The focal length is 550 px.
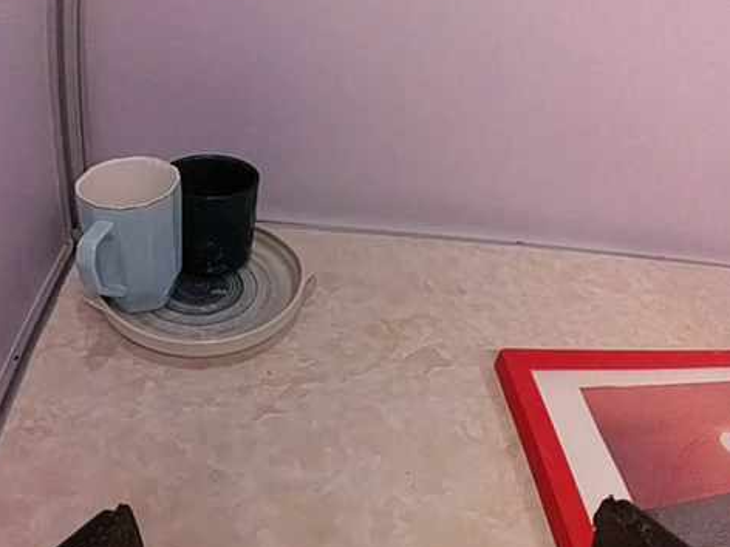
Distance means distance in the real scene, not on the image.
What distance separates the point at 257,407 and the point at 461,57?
396 mm

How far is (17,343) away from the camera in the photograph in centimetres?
42.5

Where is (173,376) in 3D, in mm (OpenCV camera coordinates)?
(-146, 79, 397)

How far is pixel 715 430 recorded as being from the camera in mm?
428

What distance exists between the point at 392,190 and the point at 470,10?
22.1 cm

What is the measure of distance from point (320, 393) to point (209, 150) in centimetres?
30.0

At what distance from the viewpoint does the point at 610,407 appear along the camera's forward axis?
1.411 feet

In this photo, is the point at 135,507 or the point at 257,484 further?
the point at 257,484

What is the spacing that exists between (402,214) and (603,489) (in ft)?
1.261

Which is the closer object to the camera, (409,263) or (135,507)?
(135,507)

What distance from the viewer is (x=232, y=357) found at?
42.4 centimetres

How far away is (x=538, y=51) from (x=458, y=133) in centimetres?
12.9

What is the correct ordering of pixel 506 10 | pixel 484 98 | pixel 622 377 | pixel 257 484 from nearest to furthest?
pixel 257 484
pixel 622 377
pixel 506 10
pixel 484 98

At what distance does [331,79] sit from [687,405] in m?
0.477

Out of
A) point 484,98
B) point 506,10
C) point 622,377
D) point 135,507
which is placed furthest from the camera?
point 484,98

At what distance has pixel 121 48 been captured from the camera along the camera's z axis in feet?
1.577

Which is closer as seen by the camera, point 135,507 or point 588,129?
point 135,507

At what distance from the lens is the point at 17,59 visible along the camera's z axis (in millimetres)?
374

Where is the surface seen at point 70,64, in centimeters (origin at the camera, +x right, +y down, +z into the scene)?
(-28.9, -20.6, 45.6)

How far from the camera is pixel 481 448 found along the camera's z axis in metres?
0.390

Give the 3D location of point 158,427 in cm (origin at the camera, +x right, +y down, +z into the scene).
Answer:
(-14.5, 10.8, 35.6)

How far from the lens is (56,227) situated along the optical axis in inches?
20.08

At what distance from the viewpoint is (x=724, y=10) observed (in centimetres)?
51.2
